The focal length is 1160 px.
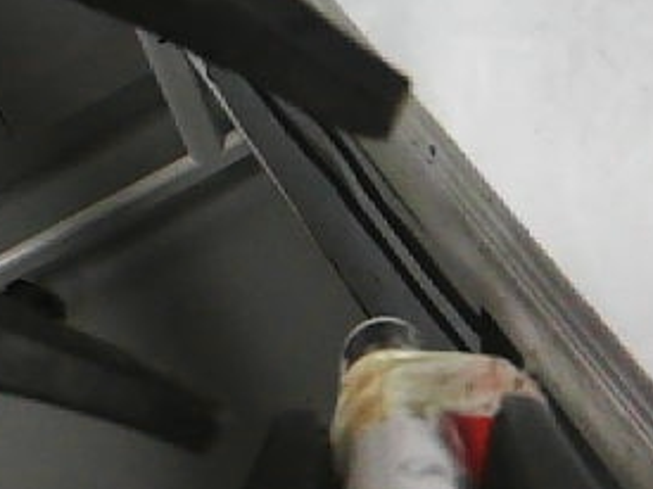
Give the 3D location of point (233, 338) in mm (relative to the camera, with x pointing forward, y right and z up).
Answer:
(1244, -97, -99)

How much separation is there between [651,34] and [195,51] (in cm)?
11.9

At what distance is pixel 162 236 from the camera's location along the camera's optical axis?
132.4cm

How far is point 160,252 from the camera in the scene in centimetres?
131.7

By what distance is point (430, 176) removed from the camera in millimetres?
284

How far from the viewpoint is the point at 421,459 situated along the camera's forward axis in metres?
0.10

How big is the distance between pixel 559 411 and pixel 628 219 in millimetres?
44

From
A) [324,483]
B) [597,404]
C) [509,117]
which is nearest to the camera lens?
[324,483]

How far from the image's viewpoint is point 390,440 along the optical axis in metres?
0.11

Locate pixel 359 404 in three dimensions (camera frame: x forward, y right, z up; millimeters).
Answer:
(125, 4, -17)

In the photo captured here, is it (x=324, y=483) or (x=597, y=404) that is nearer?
(x=324, y=483)

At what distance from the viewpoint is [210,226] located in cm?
130.9

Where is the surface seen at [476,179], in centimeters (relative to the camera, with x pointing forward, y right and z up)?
(27.5, 3.6, 1.6)

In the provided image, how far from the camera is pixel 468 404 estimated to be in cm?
12.5

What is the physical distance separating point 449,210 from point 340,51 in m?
0.14

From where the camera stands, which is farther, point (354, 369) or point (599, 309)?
point (599, 309)

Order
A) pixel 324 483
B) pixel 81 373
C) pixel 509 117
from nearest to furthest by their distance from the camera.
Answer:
pixel 324 483, pixel 81 373, pixel 509 117

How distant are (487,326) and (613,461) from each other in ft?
0.15

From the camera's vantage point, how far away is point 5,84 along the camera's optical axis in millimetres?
1245

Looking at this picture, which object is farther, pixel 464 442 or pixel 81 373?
pixel 81 373

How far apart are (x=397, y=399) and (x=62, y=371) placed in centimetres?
3.7

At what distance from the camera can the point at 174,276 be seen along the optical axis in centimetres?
129.8
